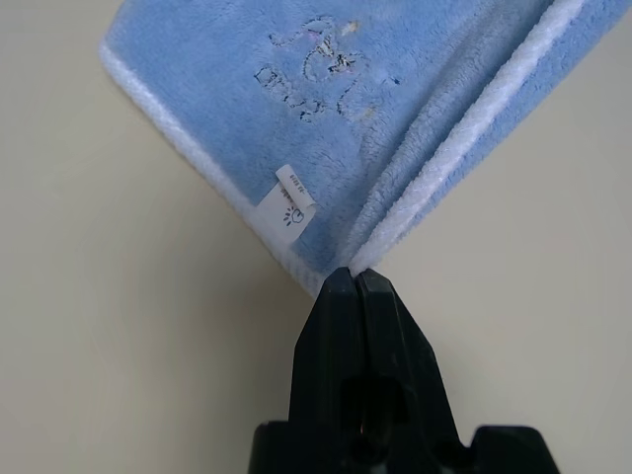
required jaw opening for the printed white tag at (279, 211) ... 21 mm
